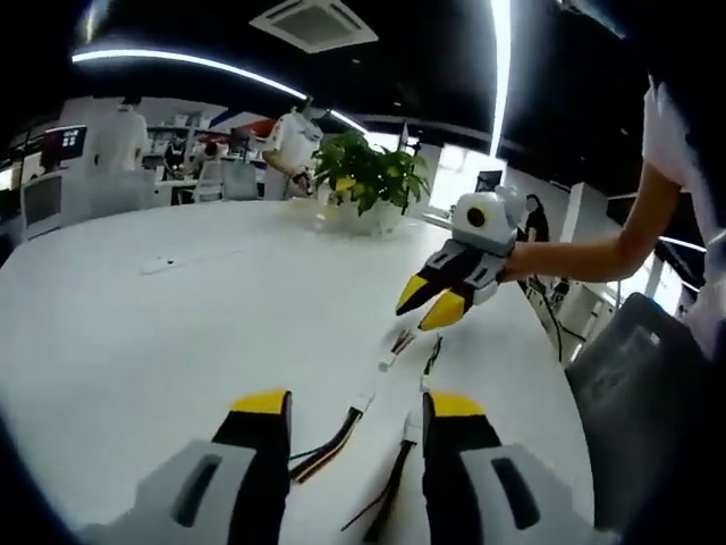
Question: Is the white tabletop at column 170, row 329 in excess of 0.1 m from the lens? Yes or no?
Answer: yes

Question: Between the potted plant at column 365, row 182 and the small white connector at column 363, row 403, which is nearer the lens? Tell me briefly.
Answer: The small white connector, by the look of it.

Question: How far back from the lens is the surface at column 423, row 382? Tell me briefly.
Answer: Depth: 0.194 m.

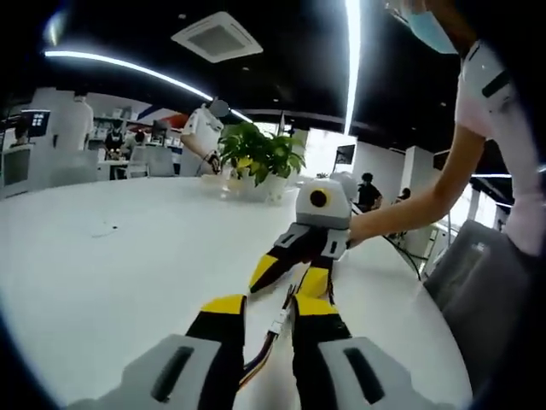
Question: Is the small white connector at column 279, row 322 in excess of 0.07 m from the lens? Yes or no?
Answer: yes

Question: Between the green plant at column 258, row 154 and the surface at column 311, row 118, which is nearer the lens? Reply in plain English.
Answer: The green plant at column 258, row 154, by the look of it.

Question: How far back from the lens is the surface at column 347, row 134? Tell me briefly.
Answer: Depth: 5.031 m.

